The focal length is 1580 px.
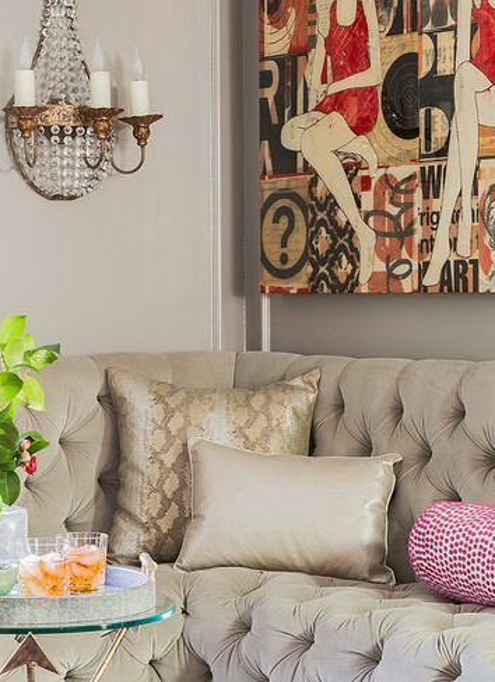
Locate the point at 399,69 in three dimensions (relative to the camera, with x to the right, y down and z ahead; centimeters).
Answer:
(37, -66, 383)

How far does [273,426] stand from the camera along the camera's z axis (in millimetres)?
3714

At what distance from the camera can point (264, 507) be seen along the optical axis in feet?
11.3

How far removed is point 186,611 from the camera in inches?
129

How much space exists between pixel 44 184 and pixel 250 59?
2.47ft

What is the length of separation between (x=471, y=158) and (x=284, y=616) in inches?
47.3

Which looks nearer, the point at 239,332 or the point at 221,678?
the point at 221,678

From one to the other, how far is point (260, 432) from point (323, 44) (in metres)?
1.05

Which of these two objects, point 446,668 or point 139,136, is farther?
point 139,136

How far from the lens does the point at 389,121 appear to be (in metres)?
3.86

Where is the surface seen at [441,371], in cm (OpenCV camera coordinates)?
(43, 7, 353)

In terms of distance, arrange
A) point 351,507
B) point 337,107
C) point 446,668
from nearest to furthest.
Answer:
point 446,668, point 351,507, point 337,107

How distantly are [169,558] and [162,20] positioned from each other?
148 cm

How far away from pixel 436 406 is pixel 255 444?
45cm

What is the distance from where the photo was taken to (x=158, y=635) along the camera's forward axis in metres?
3.23

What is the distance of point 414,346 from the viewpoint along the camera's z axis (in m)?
3.87

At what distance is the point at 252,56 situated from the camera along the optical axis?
14.4 ft

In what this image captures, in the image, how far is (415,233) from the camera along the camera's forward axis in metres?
3.79

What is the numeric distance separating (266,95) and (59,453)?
1.16 meters

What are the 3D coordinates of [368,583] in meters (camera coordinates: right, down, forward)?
(0.26, 0.52, 3.39)

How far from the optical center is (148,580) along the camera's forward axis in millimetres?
2501

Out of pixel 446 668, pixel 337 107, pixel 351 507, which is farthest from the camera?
pixel 337 107
